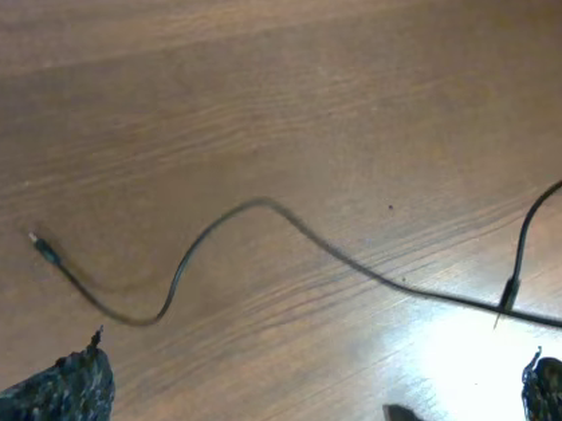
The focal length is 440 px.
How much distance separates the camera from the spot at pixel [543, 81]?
about 52.4 centimetres
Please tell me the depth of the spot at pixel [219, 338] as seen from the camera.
about 37.4 centimetres
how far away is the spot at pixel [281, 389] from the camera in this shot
about 38.2 centimetres
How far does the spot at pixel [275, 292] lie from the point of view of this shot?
about 39.3 centimetres
